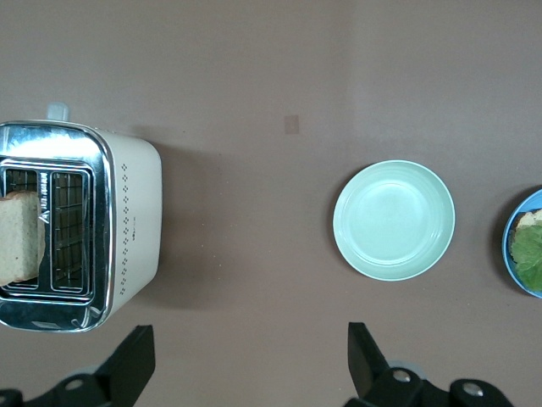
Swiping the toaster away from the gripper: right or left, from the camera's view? left
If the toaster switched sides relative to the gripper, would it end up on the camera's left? no
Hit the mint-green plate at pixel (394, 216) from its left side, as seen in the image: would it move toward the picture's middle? no
